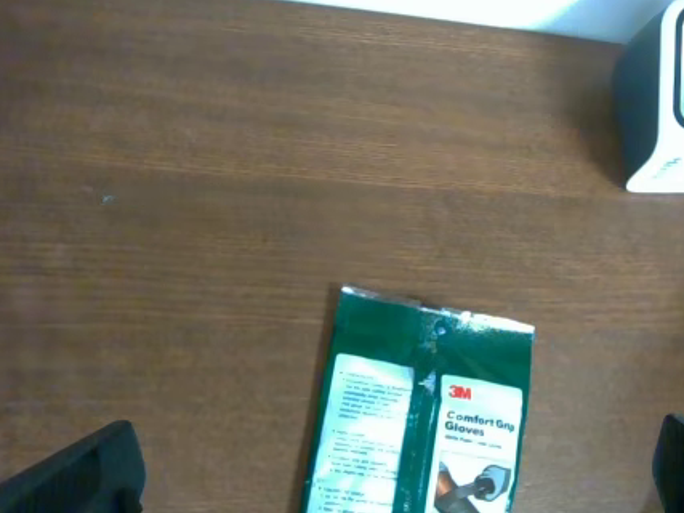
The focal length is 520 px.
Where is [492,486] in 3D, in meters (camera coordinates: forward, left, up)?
(0.320, -0.096, -0.147)

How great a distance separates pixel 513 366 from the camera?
34.7cm

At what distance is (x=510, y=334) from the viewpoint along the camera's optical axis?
0.35 meters

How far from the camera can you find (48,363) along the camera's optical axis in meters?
0.33

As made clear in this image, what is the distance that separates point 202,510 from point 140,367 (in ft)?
0.30

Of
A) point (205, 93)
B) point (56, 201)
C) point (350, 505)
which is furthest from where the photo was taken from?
point (205, 93)

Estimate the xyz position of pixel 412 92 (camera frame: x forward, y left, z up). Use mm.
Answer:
(403, -56, 128)

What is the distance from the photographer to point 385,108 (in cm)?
39.6

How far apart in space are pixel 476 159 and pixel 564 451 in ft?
0.72

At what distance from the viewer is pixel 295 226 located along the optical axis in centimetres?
36.6

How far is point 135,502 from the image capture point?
0.323ft

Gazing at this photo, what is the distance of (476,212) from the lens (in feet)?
1.25

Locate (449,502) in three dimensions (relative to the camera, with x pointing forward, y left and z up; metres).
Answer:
(0.315, -0.067, -0.153)

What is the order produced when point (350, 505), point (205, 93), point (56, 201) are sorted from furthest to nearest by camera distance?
point (205, 93) → point (56, 201) → point (350, 505)

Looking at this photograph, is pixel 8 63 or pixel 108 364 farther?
pixel 8 63

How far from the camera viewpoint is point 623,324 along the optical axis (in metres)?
0.37

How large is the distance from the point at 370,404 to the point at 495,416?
8.4 cm

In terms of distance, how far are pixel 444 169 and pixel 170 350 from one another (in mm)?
227

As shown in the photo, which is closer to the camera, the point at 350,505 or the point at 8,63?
the point at 350,505

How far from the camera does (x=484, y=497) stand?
0.32m

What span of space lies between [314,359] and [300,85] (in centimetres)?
20.2

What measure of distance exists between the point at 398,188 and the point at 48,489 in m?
0.33

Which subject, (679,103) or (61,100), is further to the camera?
(61,100)
